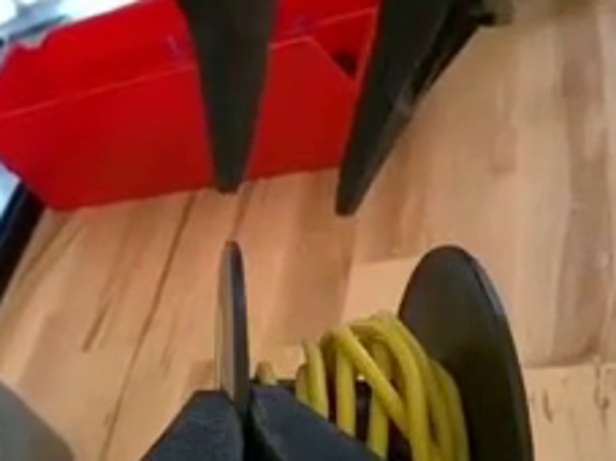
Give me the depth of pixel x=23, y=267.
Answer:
about 655 millimetres
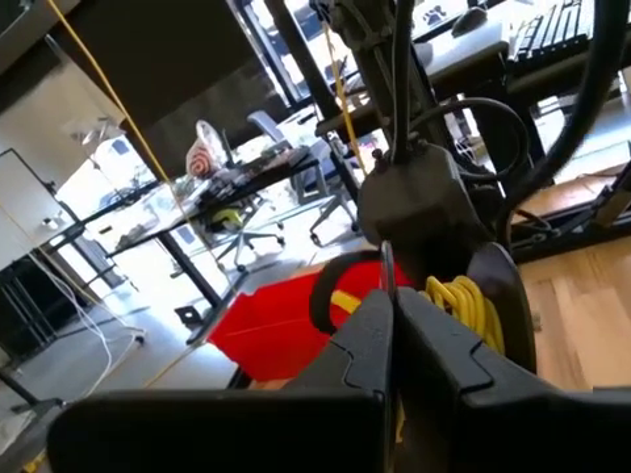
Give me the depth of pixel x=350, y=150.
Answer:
about 1112 millimetres
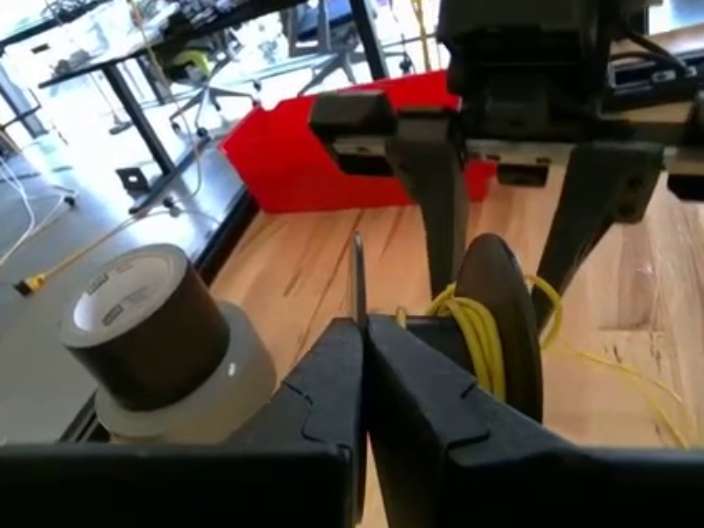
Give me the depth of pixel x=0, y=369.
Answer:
about 2075 millimetres
